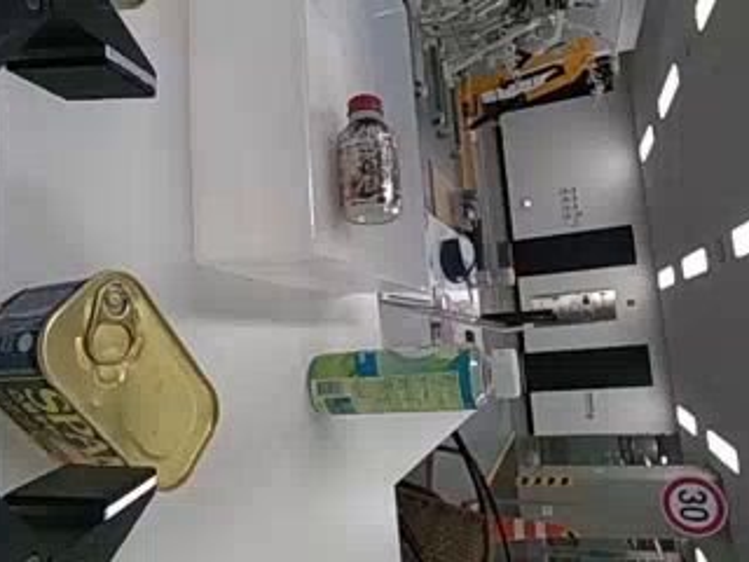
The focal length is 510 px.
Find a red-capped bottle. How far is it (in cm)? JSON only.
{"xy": [368, 165], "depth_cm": 50.9}
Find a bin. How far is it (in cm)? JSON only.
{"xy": [249, 141], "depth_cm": 33.3}
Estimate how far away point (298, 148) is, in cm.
32.0
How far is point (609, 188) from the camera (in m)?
7.46
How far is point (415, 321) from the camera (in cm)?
115.9
